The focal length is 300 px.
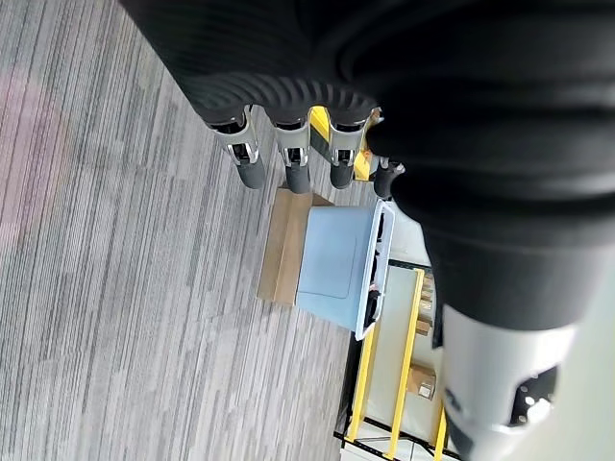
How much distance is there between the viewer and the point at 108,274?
23.28 inches

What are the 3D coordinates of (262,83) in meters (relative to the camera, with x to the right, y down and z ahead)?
(-0.014, -0.045, 0.082)

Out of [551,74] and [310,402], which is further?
[310,402]

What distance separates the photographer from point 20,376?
495 mm

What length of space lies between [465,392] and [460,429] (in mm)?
12

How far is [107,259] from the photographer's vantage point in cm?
58.4

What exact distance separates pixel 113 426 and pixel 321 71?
86.2 centimetres

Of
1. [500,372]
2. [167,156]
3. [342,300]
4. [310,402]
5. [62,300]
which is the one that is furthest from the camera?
[310,402]

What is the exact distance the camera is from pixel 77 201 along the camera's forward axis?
0.52 m

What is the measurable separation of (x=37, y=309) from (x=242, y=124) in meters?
0.59

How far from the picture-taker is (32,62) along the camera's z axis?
16.94 inches

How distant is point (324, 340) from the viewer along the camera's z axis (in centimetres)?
168.9

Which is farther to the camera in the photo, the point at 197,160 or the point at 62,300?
the point at 197,160

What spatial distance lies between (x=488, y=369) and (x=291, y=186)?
0.16 m

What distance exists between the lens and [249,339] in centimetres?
105.2

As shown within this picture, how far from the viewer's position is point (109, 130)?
1.761 ft

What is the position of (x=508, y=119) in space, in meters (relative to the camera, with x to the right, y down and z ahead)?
(0.029, -0.019, 0.045)
